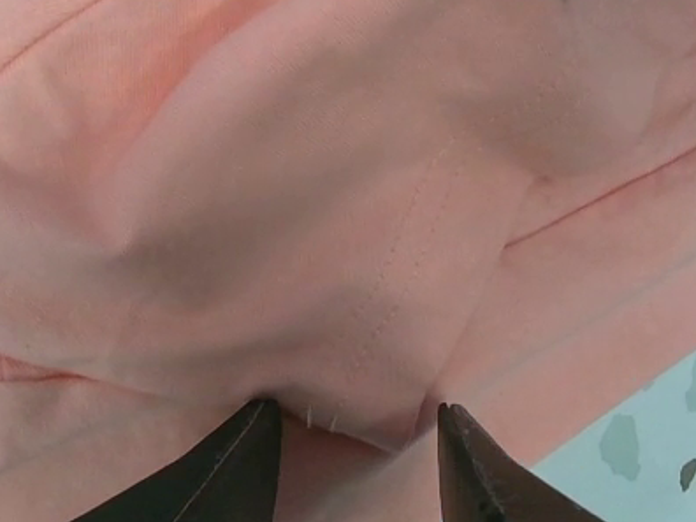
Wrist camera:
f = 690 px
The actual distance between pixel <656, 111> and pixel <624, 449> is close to 3.6 in.
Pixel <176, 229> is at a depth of 4.7 in.
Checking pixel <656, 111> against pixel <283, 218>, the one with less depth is pixel <283, 218>.
